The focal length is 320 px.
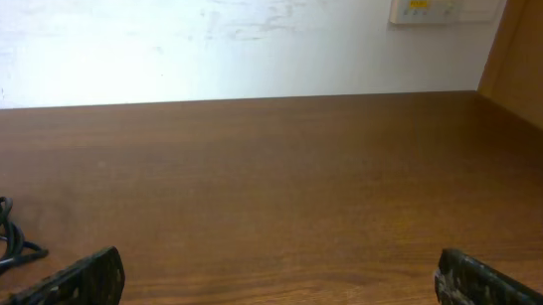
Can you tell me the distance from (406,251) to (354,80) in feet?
1.37

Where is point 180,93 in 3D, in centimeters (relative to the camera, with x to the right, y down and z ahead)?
(-17.2, -11.1, 61.4)

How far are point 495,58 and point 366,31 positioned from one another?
304mm

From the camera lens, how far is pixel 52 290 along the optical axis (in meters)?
0.07

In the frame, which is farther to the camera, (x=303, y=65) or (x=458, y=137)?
(x=303, y=65)

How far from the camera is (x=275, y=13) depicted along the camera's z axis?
561 millimetres

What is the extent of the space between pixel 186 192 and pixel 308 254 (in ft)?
0.55

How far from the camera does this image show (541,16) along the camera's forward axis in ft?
1.86

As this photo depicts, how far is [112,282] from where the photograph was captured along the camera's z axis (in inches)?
3.60

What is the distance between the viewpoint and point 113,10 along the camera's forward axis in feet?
1.71

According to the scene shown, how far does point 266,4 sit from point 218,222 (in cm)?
38.9

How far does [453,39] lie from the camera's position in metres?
0.64

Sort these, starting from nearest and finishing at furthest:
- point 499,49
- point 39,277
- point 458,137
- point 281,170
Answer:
1. point 39,277
2. point 281,170
3. point 458,137
4. point 499,49

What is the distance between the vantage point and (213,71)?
1.967 ft

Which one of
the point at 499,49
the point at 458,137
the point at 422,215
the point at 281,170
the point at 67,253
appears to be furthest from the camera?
the point at 499,49

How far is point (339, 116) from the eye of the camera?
0.58 m

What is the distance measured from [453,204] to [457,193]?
2.5 centimetres

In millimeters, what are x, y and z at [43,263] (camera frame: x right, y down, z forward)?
(-210, 102, 302)

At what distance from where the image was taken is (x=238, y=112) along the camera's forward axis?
1.907ft

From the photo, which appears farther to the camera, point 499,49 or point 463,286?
point 499,49

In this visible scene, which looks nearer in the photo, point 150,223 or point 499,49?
point 150,223

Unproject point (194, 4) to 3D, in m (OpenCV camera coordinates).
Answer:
(-0.128, -0.247, 0.534)

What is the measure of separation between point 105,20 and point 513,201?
2.127 feet
